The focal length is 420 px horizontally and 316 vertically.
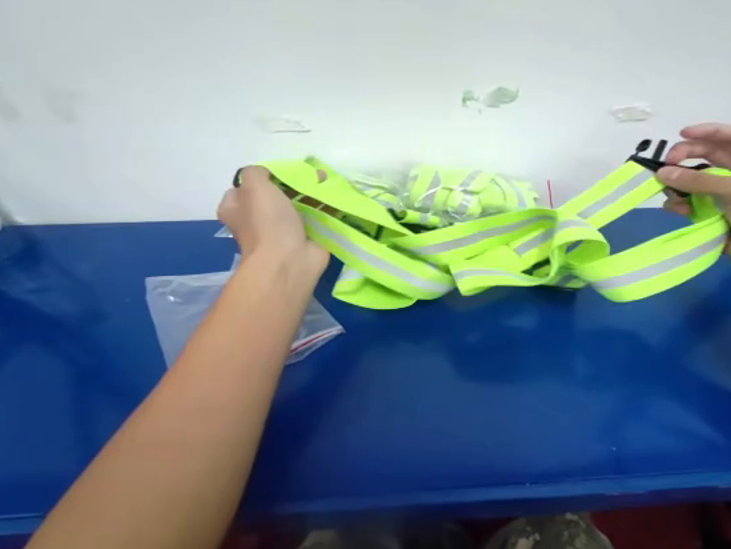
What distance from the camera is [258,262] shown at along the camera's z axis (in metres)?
0.28

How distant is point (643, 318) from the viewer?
356 millimetres

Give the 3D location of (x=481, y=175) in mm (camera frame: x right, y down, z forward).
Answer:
(118, -134, 410)

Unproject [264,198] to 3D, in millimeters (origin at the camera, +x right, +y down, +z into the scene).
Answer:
(-65, -68, 294)

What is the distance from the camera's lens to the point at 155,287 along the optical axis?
43.0 centimetres

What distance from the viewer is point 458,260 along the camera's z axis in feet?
1.02

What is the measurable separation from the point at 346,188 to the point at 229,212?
9.5 centimetres

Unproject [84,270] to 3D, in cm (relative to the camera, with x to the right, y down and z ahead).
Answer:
(-39.0, -0.9, 67.6)

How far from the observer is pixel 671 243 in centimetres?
24.8

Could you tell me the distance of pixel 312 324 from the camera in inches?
14.66

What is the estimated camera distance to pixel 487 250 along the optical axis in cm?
31.1

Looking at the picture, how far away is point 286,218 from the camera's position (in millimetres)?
291

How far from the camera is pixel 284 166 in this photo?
0.35 m
